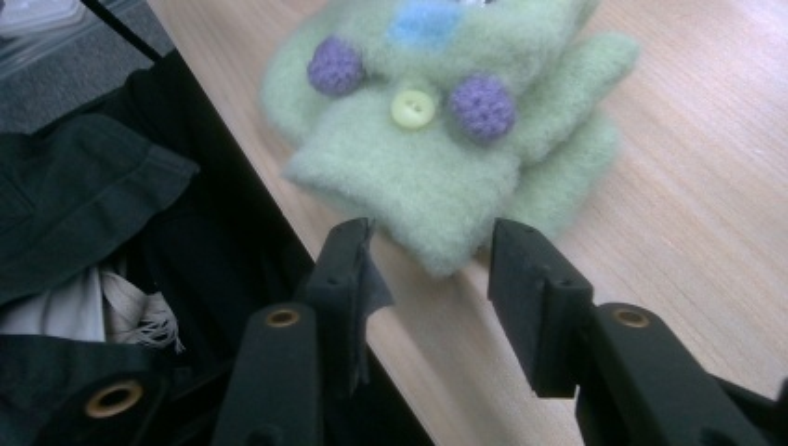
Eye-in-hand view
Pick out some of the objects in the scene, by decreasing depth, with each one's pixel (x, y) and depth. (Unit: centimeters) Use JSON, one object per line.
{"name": "dark green cloth", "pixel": [71, 196], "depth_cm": 22.5}
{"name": "white cord", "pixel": [132, 316], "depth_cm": 22.0}
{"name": "dark green cloth", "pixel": [38, 374], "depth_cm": 19.2}
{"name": "green felt plush toy", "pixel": [433, 121], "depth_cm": 10.3}

